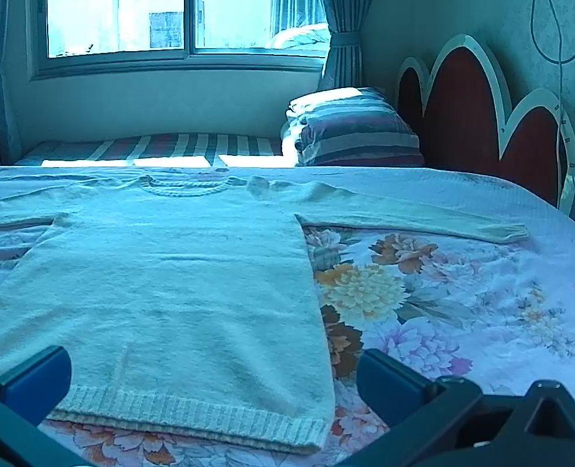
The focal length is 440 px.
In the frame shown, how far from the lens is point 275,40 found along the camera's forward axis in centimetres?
230.1

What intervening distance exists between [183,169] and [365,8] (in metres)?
1.699

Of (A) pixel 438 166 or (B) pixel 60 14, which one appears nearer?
(A) pixel 438 166

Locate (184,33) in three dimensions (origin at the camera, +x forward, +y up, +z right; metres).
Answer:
(2.135, 1.068, -0.510)

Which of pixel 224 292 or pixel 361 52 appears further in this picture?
pixel 361 52

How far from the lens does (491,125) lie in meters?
1.398

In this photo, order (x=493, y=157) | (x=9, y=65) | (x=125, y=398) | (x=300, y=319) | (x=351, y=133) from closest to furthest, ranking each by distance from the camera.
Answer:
(x=125, y=398)
(x=300, y=319)
(x=493, y=157)
(x=351, y=133)
(x=9, y=65)

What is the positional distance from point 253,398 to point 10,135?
2.303 m

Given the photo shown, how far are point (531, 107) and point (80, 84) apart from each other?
210.2 centimetres

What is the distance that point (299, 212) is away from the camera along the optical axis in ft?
2.261

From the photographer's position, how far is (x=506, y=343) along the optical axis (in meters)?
0.426

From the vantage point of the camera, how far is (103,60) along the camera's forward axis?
211.0 cm

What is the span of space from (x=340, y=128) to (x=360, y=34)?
79.4 cm

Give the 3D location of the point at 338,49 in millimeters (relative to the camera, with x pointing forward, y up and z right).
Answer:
(2126, 936, 283)

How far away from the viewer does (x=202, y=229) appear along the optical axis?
0.615 meters

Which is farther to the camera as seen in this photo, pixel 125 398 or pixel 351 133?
pixel 351 133

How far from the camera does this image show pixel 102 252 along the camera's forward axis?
53.1cm

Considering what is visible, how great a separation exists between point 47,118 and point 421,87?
1948 millimetres

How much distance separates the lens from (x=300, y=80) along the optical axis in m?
2.262

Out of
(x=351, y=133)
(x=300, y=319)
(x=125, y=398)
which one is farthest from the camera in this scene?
(x=351, y=133)

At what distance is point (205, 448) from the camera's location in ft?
0.957

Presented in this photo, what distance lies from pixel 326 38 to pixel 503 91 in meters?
1.278

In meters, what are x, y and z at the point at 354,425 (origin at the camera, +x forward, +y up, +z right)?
(0.328, -0.151, 0.057)
